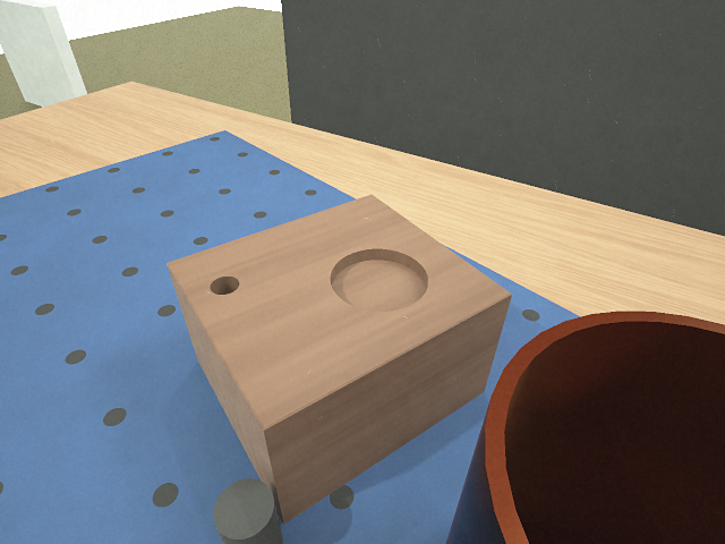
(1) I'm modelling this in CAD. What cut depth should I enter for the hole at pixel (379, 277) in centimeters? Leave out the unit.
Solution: 0.5
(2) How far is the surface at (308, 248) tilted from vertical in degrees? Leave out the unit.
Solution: 90
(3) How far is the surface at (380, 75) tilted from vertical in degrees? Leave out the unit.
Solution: 0
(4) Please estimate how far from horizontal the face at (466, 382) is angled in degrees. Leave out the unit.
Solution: 90
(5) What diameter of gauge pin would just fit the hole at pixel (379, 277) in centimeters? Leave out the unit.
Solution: 3.6
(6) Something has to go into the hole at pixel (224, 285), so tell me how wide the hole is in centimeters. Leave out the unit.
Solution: 1.0
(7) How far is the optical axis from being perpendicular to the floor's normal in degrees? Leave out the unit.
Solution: 39
